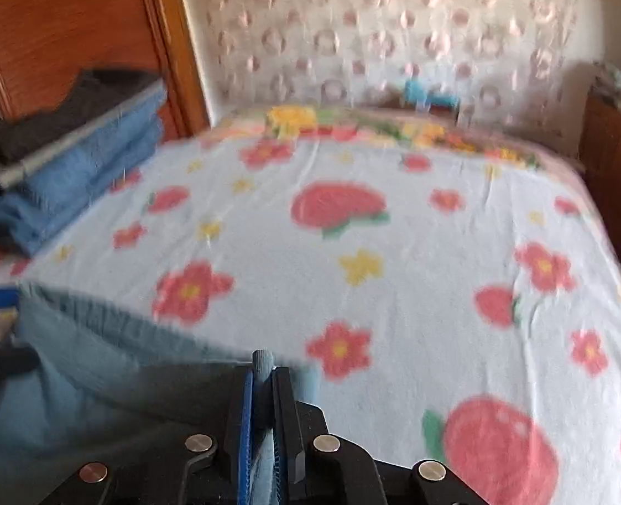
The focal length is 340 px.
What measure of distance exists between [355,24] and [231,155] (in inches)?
65.68

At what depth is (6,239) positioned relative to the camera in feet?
0.915

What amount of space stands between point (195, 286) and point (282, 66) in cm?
196.6

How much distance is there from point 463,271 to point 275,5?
1.978 metres

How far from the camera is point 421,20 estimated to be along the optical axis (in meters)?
1.466

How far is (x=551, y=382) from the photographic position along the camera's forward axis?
15.1 cm

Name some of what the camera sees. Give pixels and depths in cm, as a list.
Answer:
- pants (97, 384): 14.8 cm

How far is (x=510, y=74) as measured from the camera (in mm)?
1462

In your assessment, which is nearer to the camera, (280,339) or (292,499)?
(292,499)

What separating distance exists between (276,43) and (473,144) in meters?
1.263

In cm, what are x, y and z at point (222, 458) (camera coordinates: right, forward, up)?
(-1.9, 7.0, -4.7)

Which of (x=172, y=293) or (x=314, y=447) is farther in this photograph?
(x=172, y=293)

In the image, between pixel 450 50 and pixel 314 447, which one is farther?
pixel 450 50

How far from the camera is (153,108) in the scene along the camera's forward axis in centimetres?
38.0

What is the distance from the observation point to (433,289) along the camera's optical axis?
0.685 feet

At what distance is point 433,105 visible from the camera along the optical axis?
1.606 meters

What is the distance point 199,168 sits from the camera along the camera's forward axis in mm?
370

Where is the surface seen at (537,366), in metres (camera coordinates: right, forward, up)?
(0.130, 0.159, -0.057)
